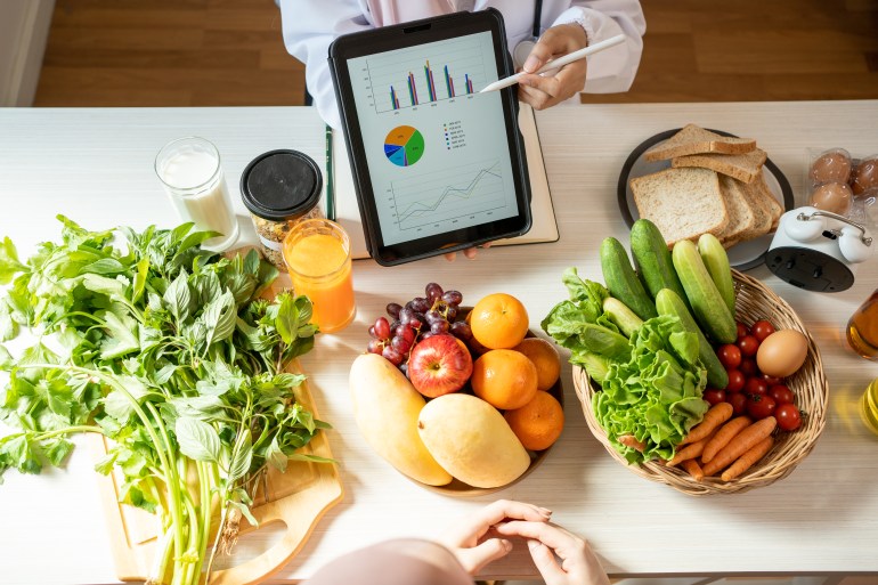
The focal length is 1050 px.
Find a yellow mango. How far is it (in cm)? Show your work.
Pixel: (392, 417)
Endpoints: (359, 356), (430, 485)
Apparent size = √((430 − 359)² + (485 − 356)²) = 147 px
True size ≈ 15.4 cm
Depth = focal length × true size / apparent size = 1050 × 15.4 / 147 = 110.0 cm
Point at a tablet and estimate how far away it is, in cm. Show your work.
Pixel: (432, 135)
Endpoints: (416, 21), (448, 251)
Apparent size = √((448 − 416)² + (251 − 21)²) = 232 px
True size ≈ 26.1 cm
Depth = focal length × true size / apparent size = 1050 × 26.1 / 232 = 118.1 cm
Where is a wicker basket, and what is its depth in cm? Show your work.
Pixel: (786, 441)
Endpoints: (637, 473), (818, 352)
Apparent size = √((818 − 637)² + (473 − 352)²) = 218 px
True size ≈ 22.5 cm
Depth = focal length × true size / apparent size = 1050 × 22.5 / 218 = 108.4 cm
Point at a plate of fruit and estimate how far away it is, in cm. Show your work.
Pixel: (457, 392)
Endpoints: (368, 340), (553, 443)
Apparent size = √((553 − 368)² + (443 − 340)²) = 212 px
True size ≈ 22.2 cm
Depth = focal length × true size / apparent size = 1050 × 22.2 / 212 = 110.0 cm
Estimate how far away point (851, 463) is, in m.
1.151
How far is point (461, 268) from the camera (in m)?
1.266
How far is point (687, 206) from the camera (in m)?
1.251
